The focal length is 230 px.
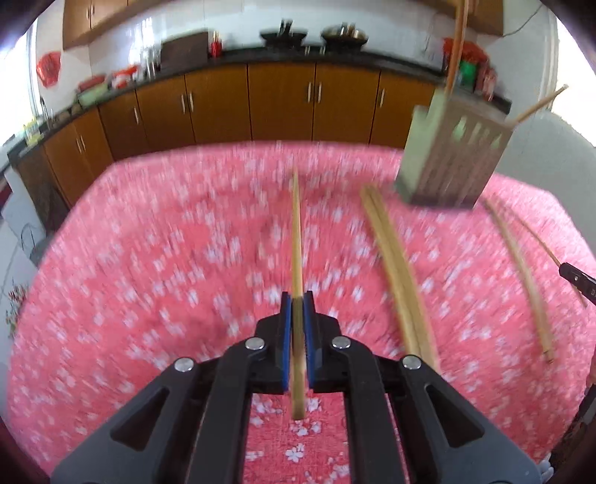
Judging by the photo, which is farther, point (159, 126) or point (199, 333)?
point (159, 126)

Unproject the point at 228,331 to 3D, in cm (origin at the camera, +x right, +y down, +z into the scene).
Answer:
(-4.7, 6.2, 14.7)

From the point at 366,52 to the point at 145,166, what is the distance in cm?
189.1

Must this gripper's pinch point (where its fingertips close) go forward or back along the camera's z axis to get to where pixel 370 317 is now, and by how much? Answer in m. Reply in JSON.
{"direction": "forward", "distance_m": 0.028}

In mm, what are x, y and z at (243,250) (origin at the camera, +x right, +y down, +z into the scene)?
(-47, 7, 197)

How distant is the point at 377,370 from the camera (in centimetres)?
6.1

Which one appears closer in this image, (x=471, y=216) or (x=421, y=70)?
(x=471, y=216)

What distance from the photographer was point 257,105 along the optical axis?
3.825ft

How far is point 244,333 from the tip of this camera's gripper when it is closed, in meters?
0.048

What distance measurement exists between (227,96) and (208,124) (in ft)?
0.751

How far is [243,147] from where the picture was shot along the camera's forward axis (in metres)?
0.338

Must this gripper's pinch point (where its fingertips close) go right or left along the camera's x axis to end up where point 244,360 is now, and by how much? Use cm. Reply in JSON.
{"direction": "left", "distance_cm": 1.7}

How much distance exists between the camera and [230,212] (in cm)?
23.1

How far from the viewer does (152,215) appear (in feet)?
0.743

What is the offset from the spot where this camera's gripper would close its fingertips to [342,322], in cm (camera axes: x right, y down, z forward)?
(3.3, 2.2, 2.5)

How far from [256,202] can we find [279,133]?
4.117ft

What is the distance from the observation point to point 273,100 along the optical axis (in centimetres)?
115.0

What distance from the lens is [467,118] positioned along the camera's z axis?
156mm

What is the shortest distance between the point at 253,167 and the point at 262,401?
27.0 cm

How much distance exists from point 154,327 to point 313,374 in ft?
0.458

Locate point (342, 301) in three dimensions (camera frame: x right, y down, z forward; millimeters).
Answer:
(35, 44, 168)

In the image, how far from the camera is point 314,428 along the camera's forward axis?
0.343 feet

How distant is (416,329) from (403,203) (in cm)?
15.9

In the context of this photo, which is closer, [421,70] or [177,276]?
[177,276]

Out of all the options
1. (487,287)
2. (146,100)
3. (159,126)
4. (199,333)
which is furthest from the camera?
(159,126)

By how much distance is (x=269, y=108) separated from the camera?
3.882 feet

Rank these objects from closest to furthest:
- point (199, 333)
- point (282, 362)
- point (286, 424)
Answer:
point (282, 362), point (286, 424), point (199, 333)
